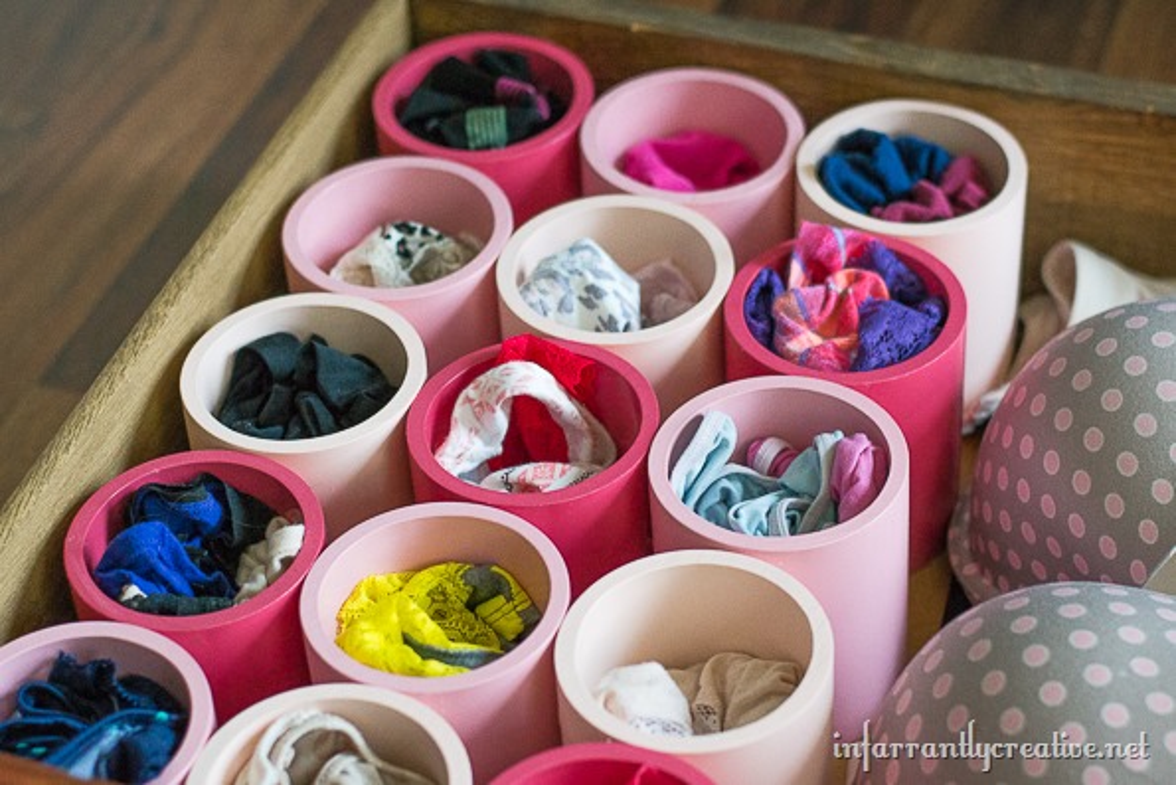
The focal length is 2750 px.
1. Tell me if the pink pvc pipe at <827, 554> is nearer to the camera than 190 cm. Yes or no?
yes
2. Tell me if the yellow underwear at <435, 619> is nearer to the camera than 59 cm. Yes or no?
no
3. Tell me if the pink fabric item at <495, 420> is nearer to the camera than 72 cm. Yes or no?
no
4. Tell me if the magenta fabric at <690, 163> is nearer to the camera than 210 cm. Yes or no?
yes
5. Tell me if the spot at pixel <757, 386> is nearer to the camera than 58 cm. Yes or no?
no
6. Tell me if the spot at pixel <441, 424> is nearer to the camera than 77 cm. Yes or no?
no
